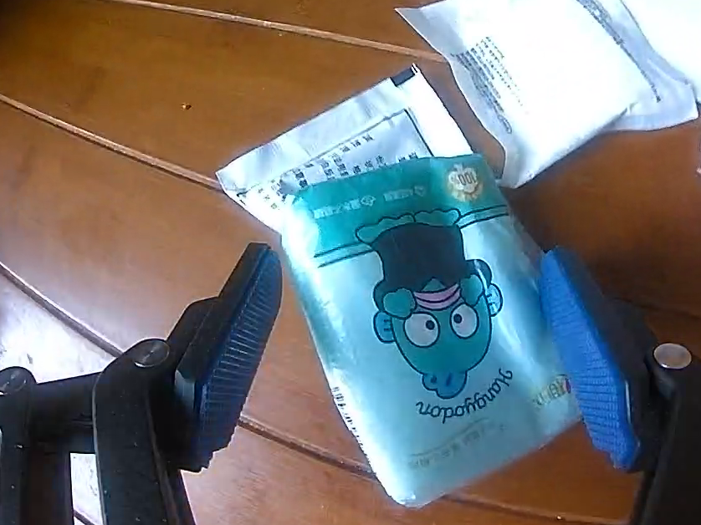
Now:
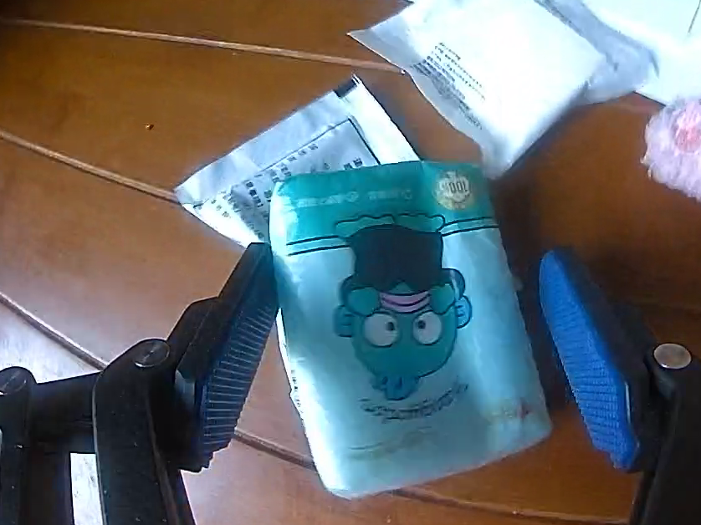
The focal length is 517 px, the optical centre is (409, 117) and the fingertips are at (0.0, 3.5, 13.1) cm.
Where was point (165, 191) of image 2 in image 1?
[204, 176]
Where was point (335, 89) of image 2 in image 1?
[392, 78]
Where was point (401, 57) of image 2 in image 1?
[449, 47]
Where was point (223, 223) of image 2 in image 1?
[271, 215]
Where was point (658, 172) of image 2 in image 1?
out of view
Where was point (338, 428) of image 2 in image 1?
[396, 434]
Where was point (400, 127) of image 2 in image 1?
[456, 121]
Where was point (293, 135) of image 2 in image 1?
[346, 123]
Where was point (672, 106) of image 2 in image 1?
out of view
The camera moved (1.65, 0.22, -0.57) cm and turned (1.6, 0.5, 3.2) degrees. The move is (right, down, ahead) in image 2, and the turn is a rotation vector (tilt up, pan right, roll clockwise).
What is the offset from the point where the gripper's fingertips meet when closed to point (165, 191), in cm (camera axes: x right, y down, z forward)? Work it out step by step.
Same point in image 1: (204, 176)
Lens distortion: too large to triangulate
Estimated depth ~ 16.3 cm
Right of the camera ~ -8.5 cm
Down from the camera ~ 2.5 cm
From the fingertips = (right, down, depth) - fingertips = (-8.5, 2.5, 16.3) - (0.0, 3.5, 13.1) = (-8.5, -1.0, 3.2) cm
Between the fingers? no
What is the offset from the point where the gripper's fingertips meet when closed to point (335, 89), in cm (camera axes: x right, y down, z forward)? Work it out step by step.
Same point in image 1: (392, 78)
Lens distortion: small
With the camera's turn undone = (392, 78) rotated by (-1.6, -0.5, -3.2) degrees = (386, 94)
Shift in x = 386 - 335 = 51 px
Pixels from centre = 386 - 409 = -23 px
Depth = (focal length * move right - pixels from centre * move ahead) / shift = (517 * 1.65 - (-23) * (-0.57)) / 51 = (853.05 - 13.11) / 51 = 839.94 / 51 = 16.5 cm
Right of the camera = (x - centre x) * depth / focal length = (335 - 409) * 16.5 / 517 = -2.4 cm
Down from the camera = (y - centre y) * depth / focal length = (89 - 117) * 16.5 / 517 = -0.9 cm
From the fingertips = (right, down, depth) - fingertips = (-2.4, -0.9, 16.5) - (0.0, 3.5, 13.1) = (-2.4, -4.4, 3.4) cm
Between the fingers? no
